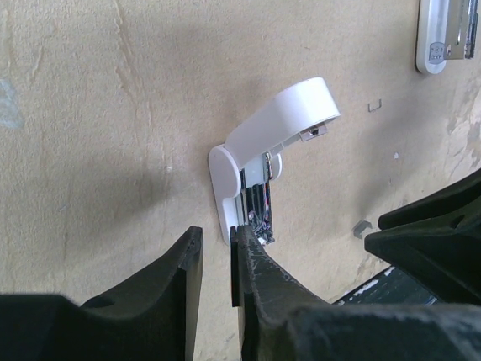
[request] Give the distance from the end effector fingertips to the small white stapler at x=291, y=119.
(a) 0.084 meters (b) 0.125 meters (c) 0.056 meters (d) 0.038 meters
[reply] c
